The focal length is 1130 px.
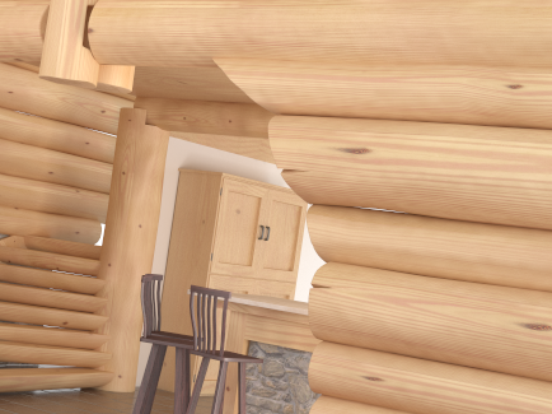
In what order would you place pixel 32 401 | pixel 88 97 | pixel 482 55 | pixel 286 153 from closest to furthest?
pixel 482 55, pixel 286 153, pixel 32 401, pixel 88 97

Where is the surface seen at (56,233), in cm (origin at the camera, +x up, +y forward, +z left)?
(-30, 1252, 245)

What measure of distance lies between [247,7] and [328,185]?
1.29 meters

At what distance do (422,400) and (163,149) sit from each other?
20.5ft

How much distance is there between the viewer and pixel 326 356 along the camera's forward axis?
6348 millimetres

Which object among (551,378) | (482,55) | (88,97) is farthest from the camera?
(88,97)

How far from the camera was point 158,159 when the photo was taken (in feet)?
38.2

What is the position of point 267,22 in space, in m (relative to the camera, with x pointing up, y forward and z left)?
(1.10, 6.79, 0.05)

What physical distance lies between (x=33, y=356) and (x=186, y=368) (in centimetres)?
219

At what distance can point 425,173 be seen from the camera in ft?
19.9

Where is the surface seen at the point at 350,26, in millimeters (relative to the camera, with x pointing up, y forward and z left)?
(1025, 6480, -421)

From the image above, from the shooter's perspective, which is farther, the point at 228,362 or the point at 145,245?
the point at 145,245

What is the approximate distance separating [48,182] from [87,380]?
8.22ft

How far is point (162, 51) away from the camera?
24.0 ft

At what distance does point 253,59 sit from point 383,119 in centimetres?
97

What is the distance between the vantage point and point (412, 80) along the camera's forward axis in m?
6.27

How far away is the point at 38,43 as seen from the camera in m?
7.88

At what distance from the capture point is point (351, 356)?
20.6 feet

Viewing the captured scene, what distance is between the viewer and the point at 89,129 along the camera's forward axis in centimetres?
1291

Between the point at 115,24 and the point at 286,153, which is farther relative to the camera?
the point at 115,24

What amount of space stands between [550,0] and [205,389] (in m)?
7.22

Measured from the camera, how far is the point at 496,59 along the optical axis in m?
6.06

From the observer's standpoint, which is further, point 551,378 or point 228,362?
point 228,362
